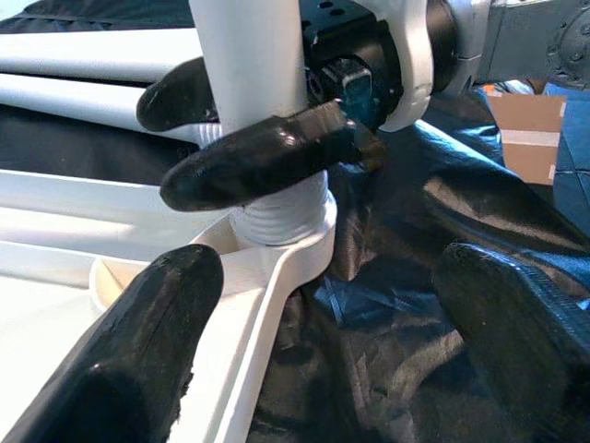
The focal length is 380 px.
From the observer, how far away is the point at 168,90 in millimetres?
184

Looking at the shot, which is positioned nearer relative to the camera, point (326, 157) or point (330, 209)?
point (326, 157)

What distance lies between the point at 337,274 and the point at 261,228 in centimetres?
5.4

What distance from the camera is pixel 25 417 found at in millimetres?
55

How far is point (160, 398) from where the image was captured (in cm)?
6.7

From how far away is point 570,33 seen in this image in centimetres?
16.2

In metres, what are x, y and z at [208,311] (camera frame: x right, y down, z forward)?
(-0.023, 0.023, 0.095)

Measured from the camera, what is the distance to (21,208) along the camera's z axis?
0.239m

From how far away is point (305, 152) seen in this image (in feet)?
0.406

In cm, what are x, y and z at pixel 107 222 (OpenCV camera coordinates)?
(-11.8, 0.2, 22.6)

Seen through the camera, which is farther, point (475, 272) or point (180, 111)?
point (180, 111)

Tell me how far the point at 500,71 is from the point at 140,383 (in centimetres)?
19.5

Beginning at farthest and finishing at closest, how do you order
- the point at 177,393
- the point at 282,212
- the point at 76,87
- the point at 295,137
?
the point at 76,87 > the point at 282,212 > the point at 295,137 > the point at 177,393

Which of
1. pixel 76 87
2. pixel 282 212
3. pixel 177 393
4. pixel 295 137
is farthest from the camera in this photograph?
pixel 76 87

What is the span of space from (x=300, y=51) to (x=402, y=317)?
12.7 centimetres

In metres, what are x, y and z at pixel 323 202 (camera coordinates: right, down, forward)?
(0.011, -0.008, 0.185)

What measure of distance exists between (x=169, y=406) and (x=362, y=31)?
0.459 feet

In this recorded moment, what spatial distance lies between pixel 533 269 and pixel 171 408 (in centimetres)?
7.8

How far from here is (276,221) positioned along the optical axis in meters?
0.173

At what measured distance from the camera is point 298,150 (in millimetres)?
123

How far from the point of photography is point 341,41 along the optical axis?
0.464 ft

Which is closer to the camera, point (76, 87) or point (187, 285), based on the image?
point (187, 285)

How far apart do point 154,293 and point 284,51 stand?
0.321 feet
